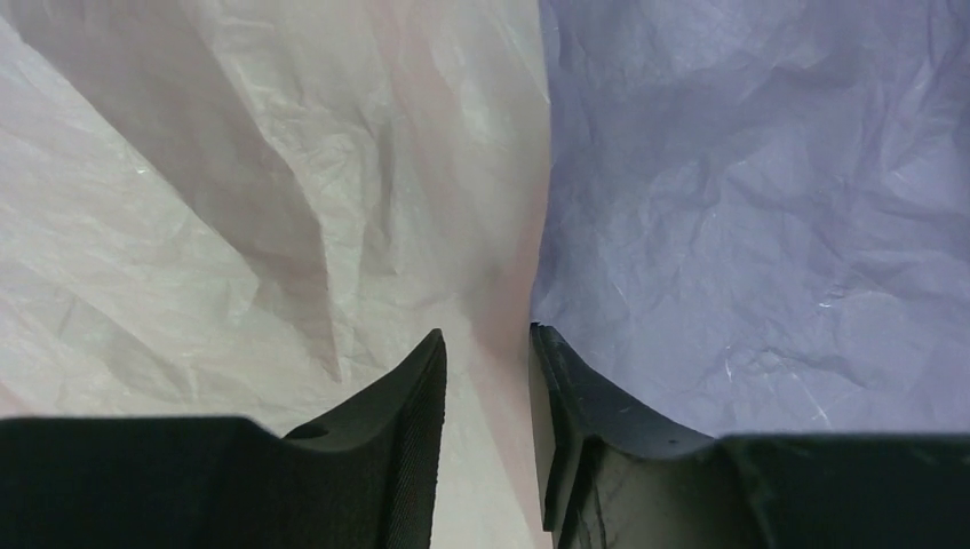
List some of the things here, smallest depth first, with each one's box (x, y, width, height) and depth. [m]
white plastic sheet: [0, 0, 549, 548], 0.155 m
purple plastic sheet: [533, 0, 437, 435], 0.166 m

